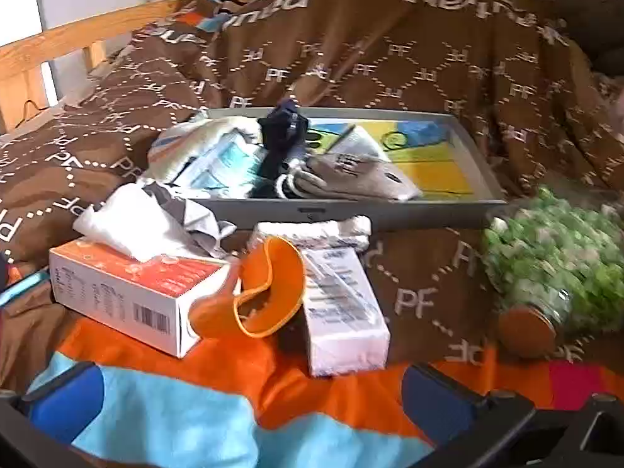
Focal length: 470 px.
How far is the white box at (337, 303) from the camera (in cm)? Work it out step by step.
Actual size ~ 5.3 cm
Edge pixels: (303, 308), (376, 299)
Size in the image = sqrt((376 - 303)**2 + (308 - 299)**2) = 74 px
Depth = focal length * actual size / size in the image = 470 * 5.3 / 74 = 33.7 cm
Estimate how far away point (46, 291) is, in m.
0.352
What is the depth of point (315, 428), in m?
0.254
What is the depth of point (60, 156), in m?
0.454
